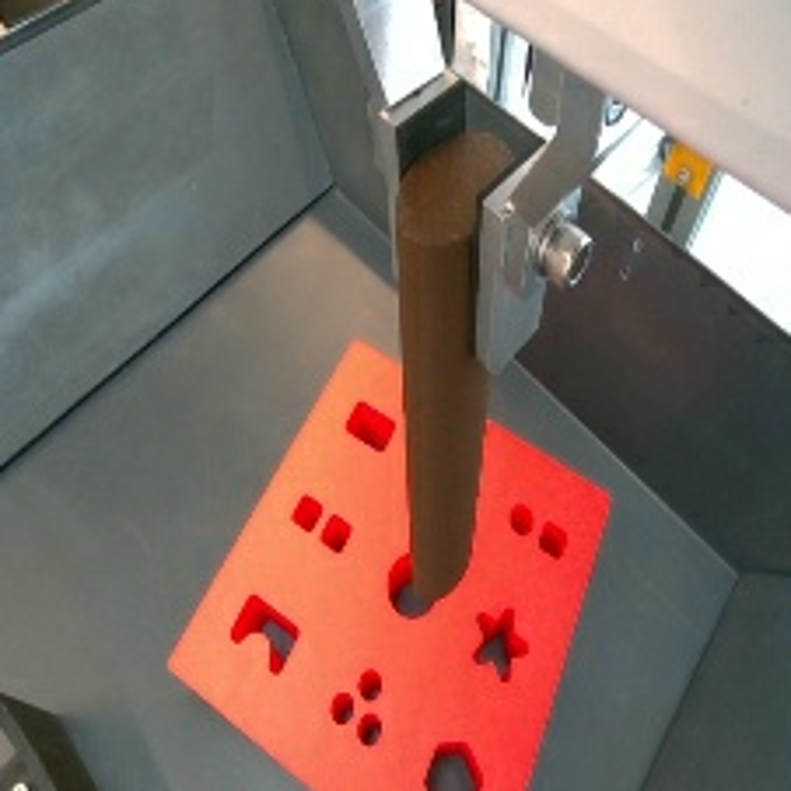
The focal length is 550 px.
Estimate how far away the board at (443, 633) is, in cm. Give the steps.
Actual size ≈ 22.8 cm
Edge pixels: (250, 521), (552, 697)
Apparent size = √((552 − 250)² + (697 − 521)²) = 350 px
Depth = focal length × actual size / apparent size = 550 × 22.8 / 350 = 35.8 cm
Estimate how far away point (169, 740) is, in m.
0.38
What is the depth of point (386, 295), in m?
0.54
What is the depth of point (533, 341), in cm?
49.8
